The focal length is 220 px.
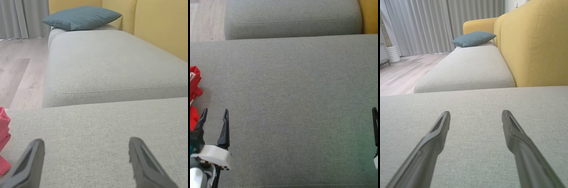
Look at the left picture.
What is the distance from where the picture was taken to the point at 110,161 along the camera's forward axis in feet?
0.919

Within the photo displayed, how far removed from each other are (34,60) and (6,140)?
216.8cm

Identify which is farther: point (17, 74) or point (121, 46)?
point (17, 74)

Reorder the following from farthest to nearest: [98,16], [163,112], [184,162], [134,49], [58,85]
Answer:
[98,16], [134,49], [58,85], [163,112], [184,162]

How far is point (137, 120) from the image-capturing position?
1.260 ft

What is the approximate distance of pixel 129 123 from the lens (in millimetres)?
375

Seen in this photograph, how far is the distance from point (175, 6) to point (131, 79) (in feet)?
1.932

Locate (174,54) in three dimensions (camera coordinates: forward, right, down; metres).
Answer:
(1.065, 0.378, -0.184)

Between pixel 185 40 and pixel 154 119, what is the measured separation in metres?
0.707

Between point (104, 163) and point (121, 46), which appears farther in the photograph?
point (121, 46)

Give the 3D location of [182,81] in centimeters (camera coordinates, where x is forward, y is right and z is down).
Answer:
(69.4, 27.8, -3.9)

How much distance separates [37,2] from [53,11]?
92.9 cm

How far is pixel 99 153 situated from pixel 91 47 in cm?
81.4

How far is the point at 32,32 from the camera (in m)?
3.693

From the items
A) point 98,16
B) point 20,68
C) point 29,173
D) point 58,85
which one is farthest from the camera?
point 20,68

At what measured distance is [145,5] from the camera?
1.430 metres

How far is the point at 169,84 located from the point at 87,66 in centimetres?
27.4

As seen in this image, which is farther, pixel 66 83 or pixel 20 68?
pixel 20 68

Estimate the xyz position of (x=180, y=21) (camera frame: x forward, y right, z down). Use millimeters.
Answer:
(1020, 383, -318)

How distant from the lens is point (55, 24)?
1797mm

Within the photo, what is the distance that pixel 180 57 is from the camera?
1000 mm

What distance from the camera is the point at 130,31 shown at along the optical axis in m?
1.745

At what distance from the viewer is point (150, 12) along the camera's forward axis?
1.371 meters
